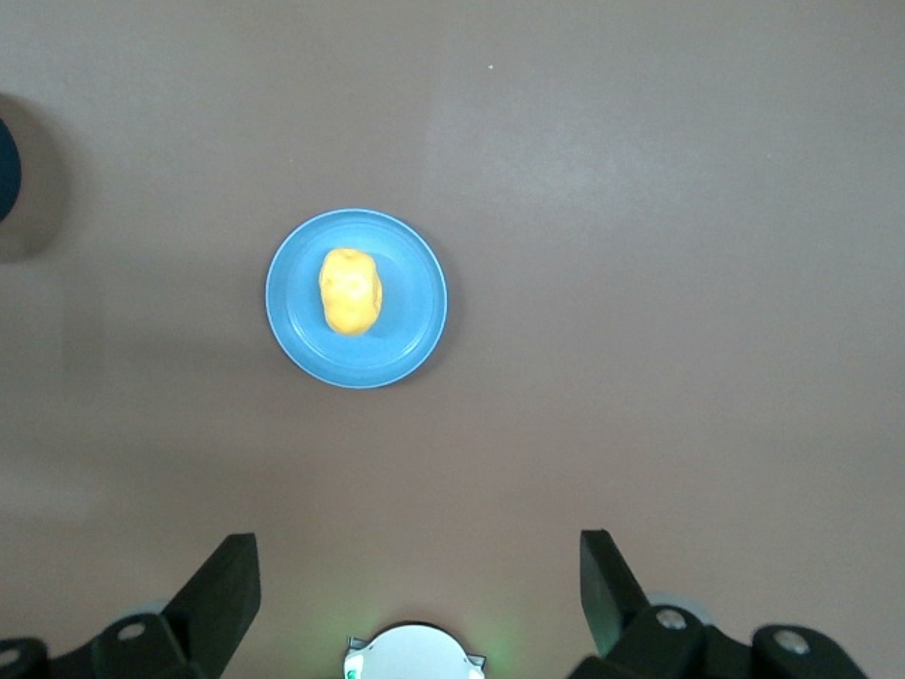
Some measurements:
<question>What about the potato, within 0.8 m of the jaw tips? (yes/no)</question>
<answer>Yes.</answer>
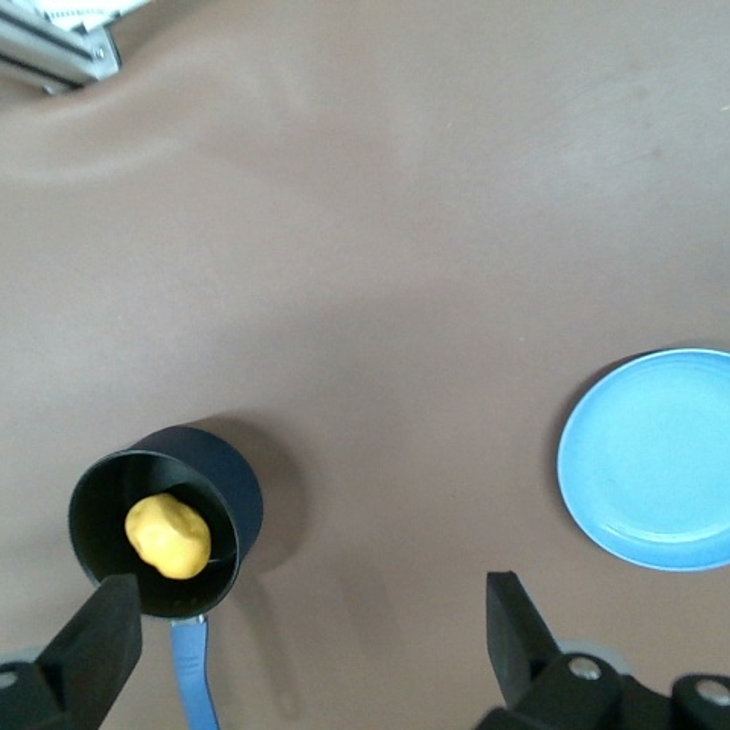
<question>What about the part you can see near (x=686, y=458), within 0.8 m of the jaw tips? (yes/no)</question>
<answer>Yes.</answer>
